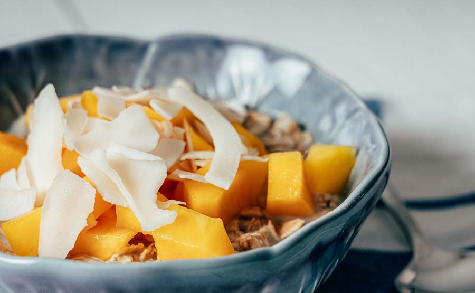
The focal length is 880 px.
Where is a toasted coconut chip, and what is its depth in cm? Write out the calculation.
Pixel: (45, 141)
Edges: (40, 205), (49, 84)
Size in pixels = sqrt((49 - 40)^2 + (205 - 84)^2) = 121 px
Real size: about 4.0 cm
Depth = focal length * real size / size in pixels = 880 * 4.0 / 121 = 29.1 cm
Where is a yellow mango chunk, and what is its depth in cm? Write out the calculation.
Pixel: (183, 234)
Edges: (117, 219), (232, 246)
Size in pixels = sqrt((232 - 117)^2 + (246 - 219)^2) = 118 px
Real size: about 3.4 cm
Depth = focal length * real size / size in pixels = 880 * 3.4 / 118 = 25.4 cm
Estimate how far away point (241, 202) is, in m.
0.292
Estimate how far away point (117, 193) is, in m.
0.264
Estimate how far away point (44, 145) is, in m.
0.286
